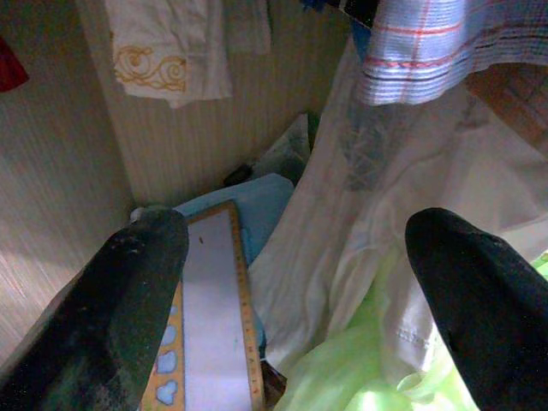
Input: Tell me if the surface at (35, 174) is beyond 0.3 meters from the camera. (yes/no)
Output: yes
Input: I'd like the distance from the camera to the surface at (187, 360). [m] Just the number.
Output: 0.403
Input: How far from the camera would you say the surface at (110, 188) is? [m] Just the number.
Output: 0.518
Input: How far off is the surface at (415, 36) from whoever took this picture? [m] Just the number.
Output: 0.110
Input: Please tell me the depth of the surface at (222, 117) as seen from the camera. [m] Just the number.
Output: 0.501
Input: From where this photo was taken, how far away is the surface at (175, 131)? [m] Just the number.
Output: 0.513
